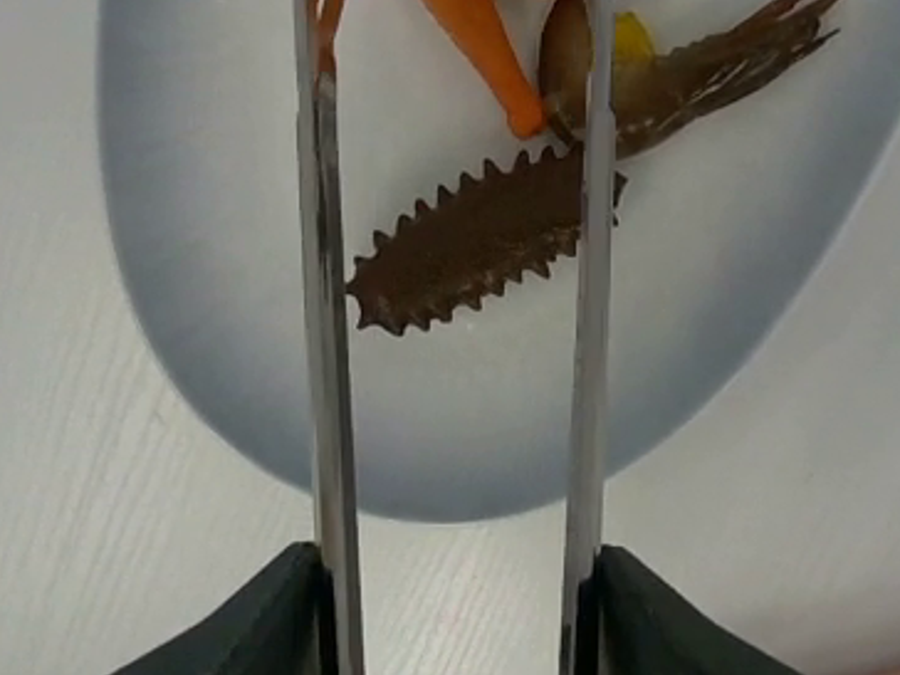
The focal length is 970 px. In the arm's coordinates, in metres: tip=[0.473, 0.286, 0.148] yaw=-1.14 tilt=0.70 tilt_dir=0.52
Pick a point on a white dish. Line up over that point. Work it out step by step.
White dish: at (199, 206)
Going straight down, the gripper lands at: (494, 437)
Offset right in the image ~ -0.077 m
Offset up in the image ~ 0.062 m
Image right, in the arm's axes = (cos(yaw), sin(yaw)) = (cos(-1.14), sin(-1.14)) = (0.418, -0.909)
Image up, in the arm's axes = (-sin(yaw), cos(yaw)) = (0.909, 0.418)
Move = offset right * image right + offset up * image up = -0.077 * (0.418, -0.909) + 0.062 * (0.909, 0.418) = (0.024, 0.096) m
Target = tip + move = (0.473, 0.286) + (0.024, 0.096) = (0.497, 0.382) m
Distance to move = sqrt(0.024**2 + 0.096**2) = 0.099 m
Lined up before the move (within 0.02 m)? 0.099 >= 0.02, so no
